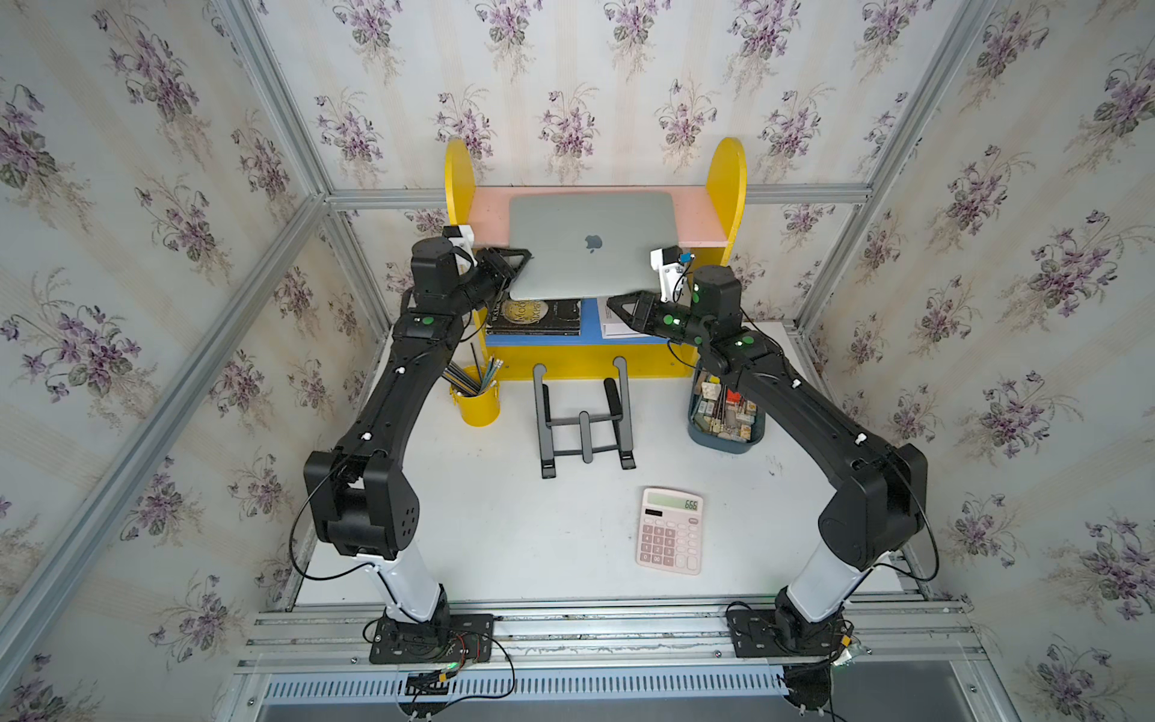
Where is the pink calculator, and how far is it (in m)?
(674, 514), 0.865 m
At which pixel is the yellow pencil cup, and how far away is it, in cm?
(482, 410), 100.8 cm
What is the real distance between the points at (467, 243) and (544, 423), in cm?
40.7
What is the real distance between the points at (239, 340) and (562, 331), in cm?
58.4
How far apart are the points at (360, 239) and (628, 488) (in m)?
0.86
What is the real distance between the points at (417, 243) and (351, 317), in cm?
60.3
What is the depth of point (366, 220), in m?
1.03
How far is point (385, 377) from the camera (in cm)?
54.0
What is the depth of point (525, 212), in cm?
81.0
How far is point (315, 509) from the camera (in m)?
0.47
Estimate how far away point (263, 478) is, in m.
0.80
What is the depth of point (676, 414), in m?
1.04
